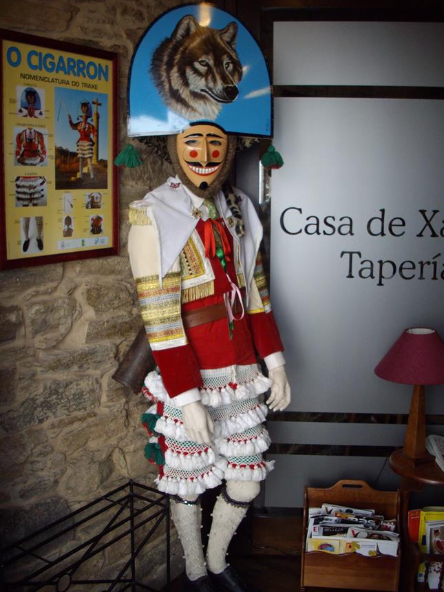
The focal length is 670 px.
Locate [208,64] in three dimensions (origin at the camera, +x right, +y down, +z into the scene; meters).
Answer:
(-0.04, -0.68, 1.97)

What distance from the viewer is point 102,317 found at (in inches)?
86.3

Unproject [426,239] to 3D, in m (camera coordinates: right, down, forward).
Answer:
(0.79, -0.22, 2.58)

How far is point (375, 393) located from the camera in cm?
269

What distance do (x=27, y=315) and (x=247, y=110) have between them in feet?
2.96

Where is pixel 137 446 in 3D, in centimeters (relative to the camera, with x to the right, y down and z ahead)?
(-30, 54, 238)

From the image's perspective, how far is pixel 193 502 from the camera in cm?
220

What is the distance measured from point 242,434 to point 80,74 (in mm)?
1219

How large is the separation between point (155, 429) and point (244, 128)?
0.98 m

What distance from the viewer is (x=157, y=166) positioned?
7.75 feet

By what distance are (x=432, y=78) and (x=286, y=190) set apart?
0.68 metres

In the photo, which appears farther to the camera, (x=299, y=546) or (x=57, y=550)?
(x=299, y=546)

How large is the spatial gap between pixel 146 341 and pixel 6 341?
0.46 m

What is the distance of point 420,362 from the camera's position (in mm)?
2315

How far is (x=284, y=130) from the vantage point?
98.9 inches

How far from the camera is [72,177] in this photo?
6.58 ft

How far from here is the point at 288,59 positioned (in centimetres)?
247

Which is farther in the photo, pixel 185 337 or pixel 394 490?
pixel 394 490

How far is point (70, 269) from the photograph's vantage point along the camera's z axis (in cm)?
207

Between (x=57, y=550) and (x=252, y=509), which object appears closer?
(x=57, y=550)

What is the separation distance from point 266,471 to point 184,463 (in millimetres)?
320
